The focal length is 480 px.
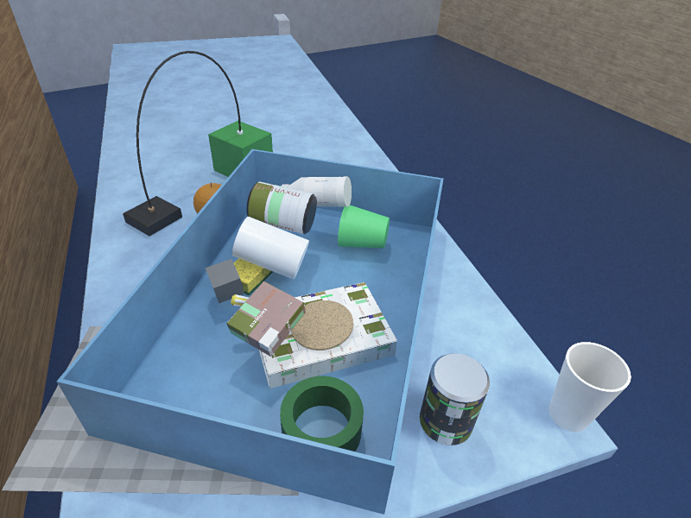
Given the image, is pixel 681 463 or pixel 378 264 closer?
pixel 378 264

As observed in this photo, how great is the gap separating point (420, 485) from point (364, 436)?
0.308 feet

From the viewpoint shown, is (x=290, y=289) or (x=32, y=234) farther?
(x=32, y=234)

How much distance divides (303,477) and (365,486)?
0.076 m

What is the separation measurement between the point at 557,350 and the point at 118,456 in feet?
4.442

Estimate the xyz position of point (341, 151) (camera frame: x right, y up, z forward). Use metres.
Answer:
(-0.010, 0.283, 1.270)

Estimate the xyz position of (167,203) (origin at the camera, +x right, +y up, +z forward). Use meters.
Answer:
(-0.373, 0.117, 1.013)

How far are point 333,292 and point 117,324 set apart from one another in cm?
33.2

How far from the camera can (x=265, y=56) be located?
1.819m

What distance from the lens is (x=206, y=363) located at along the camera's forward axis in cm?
73.2

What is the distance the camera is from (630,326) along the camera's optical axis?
5.416ft

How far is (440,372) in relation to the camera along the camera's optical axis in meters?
0.606

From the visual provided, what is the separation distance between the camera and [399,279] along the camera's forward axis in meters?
0.893

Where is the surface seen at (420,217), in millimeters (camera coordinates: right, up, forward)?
(157, 88, 1012)

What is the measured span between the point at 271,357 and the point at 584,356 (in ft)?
1.433

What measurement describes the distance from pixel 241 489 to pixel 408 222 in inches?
24.53

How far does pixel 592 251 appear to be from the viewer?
6.433ft

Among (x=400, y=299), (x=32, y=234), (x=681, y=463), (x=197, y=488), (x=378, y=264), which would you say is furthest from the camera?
(x=32, y=234)

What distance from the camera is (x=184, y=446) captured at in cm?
59.2

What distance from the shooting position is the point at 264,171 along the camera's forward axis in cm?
103.3

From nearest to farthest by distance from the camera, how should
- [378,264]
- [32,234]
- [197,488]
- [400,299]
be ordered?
[197,488] → [400,299] → [378,264] → [32,234]

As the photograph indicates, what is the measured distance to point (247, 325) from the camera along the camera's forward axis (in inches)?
26.52
